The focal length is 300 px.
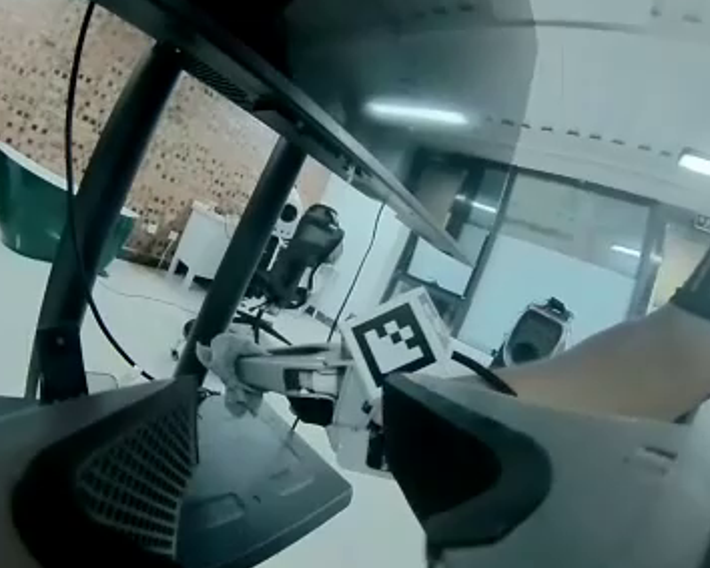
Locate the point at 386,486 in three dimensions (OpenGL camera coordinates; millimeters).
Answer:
(181, -995, -1411)

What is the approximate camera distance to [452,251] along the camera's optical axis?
0.666 metres

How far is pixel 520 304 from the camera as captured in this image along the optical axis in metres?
3.303

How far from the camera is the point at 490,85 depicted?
1.578ft

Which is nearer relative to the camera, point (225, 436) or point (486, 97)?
point (225, 436)

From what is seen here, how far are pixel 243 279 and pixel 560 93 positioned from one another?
3.130 meters

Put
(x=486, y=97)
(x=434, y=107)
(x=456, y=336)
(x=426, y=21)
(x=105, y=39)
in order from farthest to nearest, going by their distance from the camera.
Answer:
1. (x=456, y=336)
2. (x=105, y=39)
3. (x=486, y=97)
4. (x=434, y=107)
5. (x=426, y=21)

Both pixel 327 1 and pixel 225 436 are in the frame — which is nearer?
pixel 327 1

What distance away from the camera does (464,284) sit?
11.807ft

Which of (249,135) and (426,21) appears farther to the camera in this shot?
(249,135)

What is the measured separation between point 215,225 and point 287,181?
272.2 centimetres

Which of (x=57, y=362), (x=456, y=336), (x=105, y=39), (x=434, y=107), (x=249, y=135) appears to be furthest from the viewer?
(x=456, y=336)

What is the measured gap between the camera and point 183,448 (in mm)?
76

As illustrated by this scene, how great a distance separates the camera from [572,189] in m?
3.156

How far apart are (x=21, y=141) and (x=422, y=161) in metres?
2.943

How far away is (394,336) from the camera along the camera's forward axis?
0.241 metres

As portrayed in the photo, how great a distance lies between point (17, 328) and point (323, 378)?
1.659 m

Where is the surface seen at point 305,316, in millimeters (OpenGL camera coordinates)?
(-628, -426, -3927)

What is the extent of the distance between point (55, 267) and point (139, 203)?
2871mm

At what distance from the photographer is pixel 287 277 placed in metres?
2.187

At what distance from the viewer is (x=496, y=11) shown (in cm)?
41.6

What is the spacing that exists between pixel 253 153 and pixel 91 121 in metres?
1.799

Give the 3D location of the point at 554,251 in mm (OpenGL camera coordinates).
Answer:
(2243, 292, -3208)
